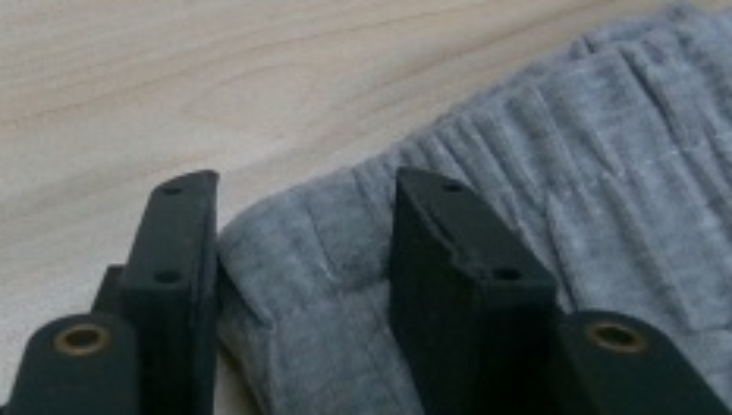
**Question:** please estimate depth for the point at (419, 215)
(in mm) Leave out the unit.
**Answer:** 92

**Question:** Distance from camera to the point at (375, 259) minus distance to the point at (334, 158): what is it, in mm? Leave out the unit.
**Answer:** -34

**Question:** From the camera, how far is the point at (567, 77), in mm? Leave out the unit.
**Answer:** 141

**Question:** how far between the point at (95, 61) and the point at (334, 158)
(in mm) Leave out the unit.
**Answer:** 52

